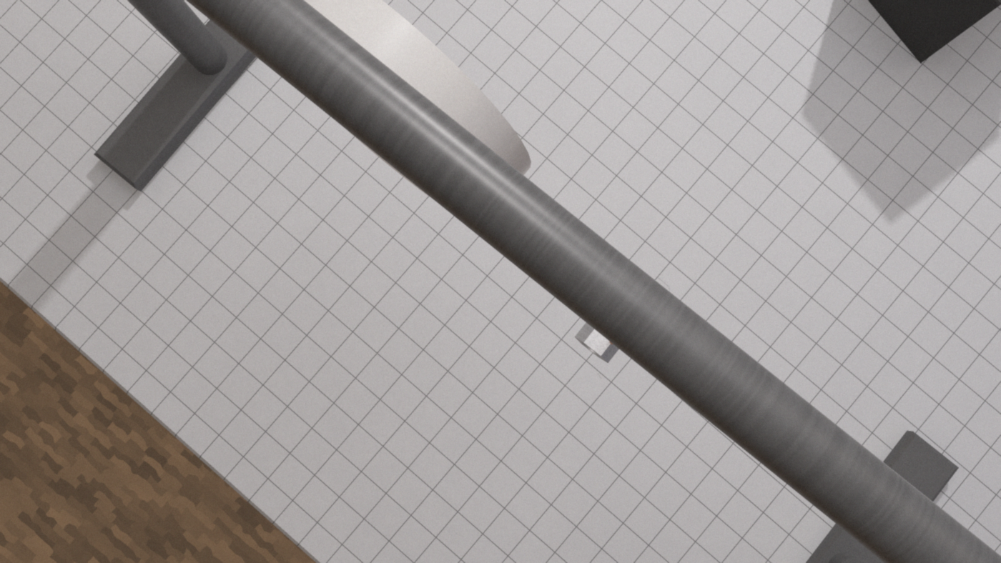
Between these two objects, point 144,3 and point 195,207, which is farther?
point 195,207

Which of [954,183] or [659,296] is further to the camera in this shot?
[954,183]

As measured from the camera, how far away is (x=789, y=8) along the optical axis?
0.55m

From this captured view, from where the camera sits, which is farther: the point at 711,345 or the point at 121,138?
the point at 121,138

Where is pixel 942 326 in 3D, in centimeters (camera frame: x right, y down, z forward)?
(23.9, 2.4, 53.4)

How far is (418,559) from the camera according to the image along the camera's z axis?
1.715ft

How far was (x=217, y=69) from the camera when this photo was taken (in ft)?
1.74

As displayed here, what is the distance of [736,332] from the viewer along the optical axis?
0.53 m

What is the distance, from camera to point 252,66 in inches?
21.53

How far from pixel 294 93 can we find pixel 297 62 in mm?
314

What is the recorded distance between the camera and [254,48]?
24.7 cm

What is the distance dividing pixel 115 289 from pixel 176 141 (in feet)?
0.28

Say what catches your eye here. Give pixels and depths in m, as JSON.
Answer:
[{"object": "nut", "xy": [596, 343], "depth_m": 0.339}]

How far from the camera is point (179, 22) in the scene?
1.518ft

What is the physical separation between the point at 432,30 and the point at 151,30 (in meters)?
0.16

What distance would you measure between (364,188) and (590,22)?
0.16 meters

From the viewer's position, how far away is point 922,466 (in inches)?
20.28

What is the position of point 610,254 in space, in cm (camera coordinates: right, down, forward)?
(2.7, -0.7, 23.9)
